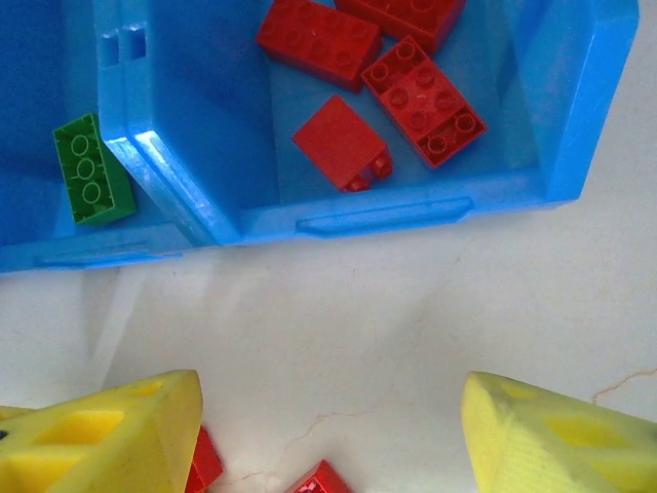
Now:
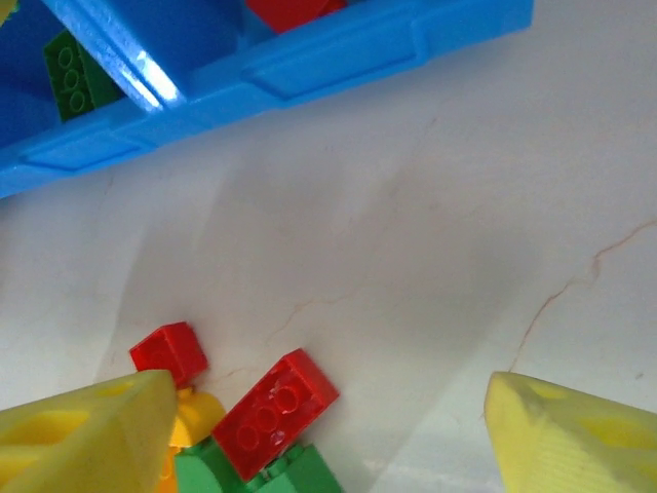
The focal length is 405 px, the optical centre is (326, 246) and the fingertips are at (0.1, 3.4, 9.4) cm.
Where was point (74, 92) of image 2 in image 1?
[88, 183]
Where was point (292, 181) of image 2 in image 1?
[316, 298]
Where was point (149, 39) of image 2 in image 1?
[212, 190]
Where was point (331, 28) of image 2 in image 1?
[391, 199]
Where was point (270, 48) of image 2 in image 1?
[329, 207]
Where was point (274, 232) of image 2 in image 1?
[297, 345]
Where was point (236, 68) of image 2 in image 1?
[291, 216]
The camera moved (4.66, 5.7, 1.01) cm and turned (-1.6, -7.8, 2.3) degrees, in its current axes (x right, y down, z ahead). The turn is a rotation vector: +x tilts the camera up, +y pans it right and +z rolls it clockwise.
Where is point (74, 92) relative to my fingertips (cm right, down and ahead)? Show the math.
Same point in image 1: (88, 183)
Lens distortion: small
With the camera's turn undone = (88, 183) rotated by (1.6, 7.8, -2.3) degrees = (154, 184)
Parallax in y = 184 − 92 = 92 px
Pixels from centre = 184 − 246 = -62 px
Depth = (focal length × move down − pixels from centre × move ahead) ÷ parallax = (405 × 5.7 − (-62) × 1.01) ÷ 92 = (2308.5 − (-62.62)) ÷ 92 = 2371.12 ÷ 92 = 25.8 cm
Right of the camera ≈ -16.3 cm
Down from the camera ≈ -9.9 cm
Offset = (right, down, depth) − fingertips = (-16.3, -9.9, 25.8) − (0.1, 3.4, 9.4) = (-16.4, -13.3, 16.4) cm
Would the fingertips close on that exact spot? no
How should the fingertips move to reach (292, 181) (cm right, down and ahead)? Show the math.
Same point in image 1: (316, 298)
Lens distortion: small
With the camera's turn undone = (316, 298) rotated by (1.6, 7.8, -2.3) degrees = (373, 286)
Parallax in y = 286 − 181 = 105 px
Pixels from centre = 286 − 246 = 40 px
Depth = (focal length × move down − pixels from centre × move ahead) ÷ parallax = (405 × 5.7 − 40 × 1.01) ÷ 105 = (2308.5 − 40.4) ÷ 105 = 2268.1 ÷ 105 = 21.6 cm
Right of the camera = (x − centre x) × depth ÷ focal length = (292 − 326) × 21.6 ÷ 405 = -1.8 cm
Down from the camera = (y − centre y) × depth ÷ focal length = (181 − 246) × 21.6 ÷ 405 = -3.5 cm
Offset = (right, down, depth) − fingertips = (-1.8, -3.5, 21.6) − (0.1, 3.4, 9.4) = (-1.9, -6.9, 12.2) cm
Would the fingertips close on that exact spot? no
